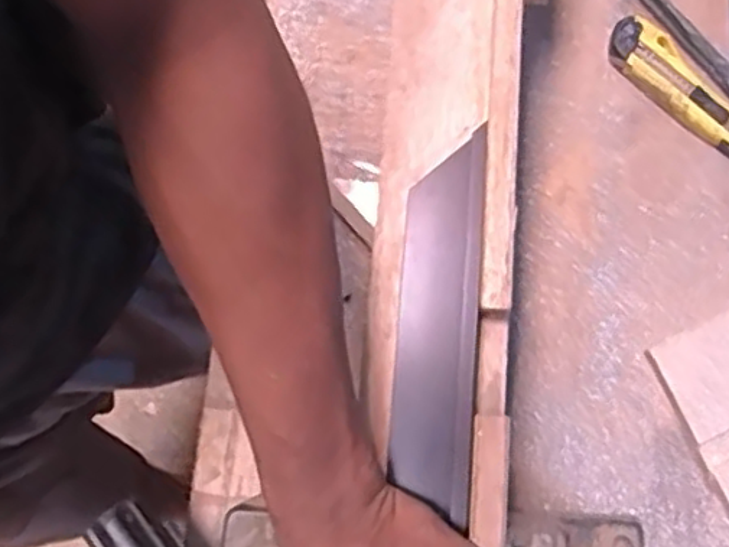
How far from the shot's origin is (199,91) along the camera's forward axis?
12.81 inches

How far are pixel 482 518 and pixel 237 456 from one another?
20.4cm

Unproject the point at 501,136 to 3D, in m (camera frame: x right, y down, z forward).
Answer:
(0.080, -0.080, 0.473)

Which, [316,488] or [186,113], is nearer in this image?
[186,113]

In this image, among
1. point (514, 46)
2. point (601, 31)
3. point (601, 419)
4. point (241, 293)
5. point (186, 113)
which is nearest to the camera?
point (186, 113)

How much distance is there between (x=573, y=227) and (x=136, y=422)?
3.151 ft

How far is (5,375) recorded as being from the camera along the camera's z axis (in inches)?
20.29

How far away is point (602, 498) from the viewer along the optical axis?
21.21 inches

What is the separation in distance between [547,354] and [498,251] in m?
0.127

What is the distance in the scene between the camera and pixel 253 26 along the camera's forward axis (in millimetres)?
330

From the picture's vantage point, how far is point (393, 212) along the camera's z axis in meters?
0.493

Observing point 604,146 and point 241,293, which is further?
point 604,146

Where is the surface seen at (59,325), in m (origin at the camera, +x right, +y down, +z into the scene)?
(-0.184, 0.031, 0.533)

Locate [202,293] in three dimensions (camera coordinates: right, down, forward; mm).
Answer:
(-69, 8, 372)

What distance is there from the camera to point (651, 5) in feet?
1.949

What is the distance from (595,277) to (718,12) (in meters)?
0.222

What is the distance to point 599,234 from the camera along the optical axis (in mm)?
571

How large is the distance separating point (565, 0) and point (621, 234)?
18.5cm

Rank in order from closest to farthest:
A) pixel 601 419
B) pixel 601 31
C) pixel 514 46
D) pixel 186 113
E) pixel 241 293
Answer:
pixel 186 113 → pixel 241 293 → pixel 514 46 → pixel 601 419 → pixel 601 31

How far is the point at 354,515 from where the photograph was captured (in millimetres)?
411

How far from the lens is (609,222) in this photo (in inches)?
22.51

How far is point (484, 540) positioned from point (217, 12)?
279mm
